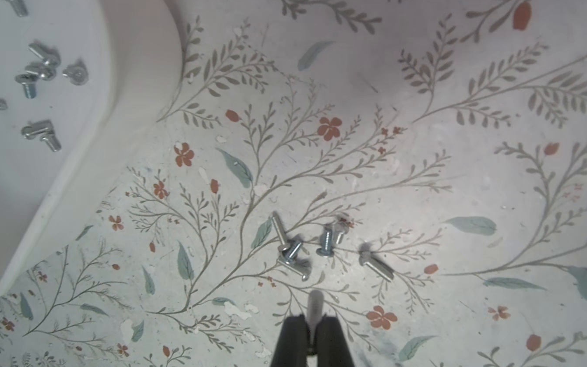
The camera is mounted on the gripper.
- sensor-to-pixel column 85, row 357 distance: 33 centimeters
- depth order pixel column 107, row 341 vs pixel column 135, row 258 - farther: pixel column 107, row 341
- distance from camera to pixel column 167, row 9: 17 centimeters
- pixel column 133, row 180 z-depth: 23 centimeters
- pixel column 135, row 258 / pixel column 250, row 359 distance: 12 centimeters
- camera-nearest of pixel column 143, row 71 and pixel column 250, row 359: pixel column 143, row 71
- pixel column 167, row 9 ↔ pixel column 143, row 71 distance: 5 centimeters
